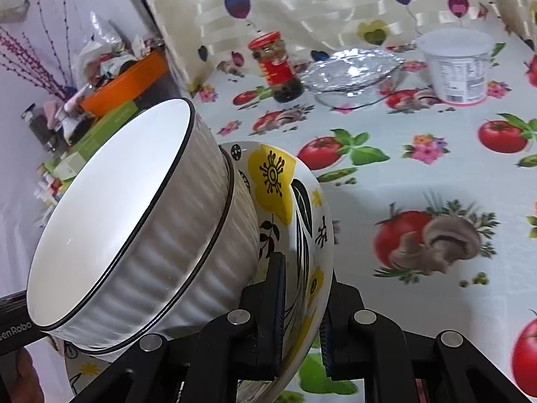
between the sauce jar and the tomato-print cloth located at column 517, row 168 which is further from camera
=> My answer is the sauce jar.
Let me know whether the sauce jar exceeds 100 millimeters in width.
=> nope
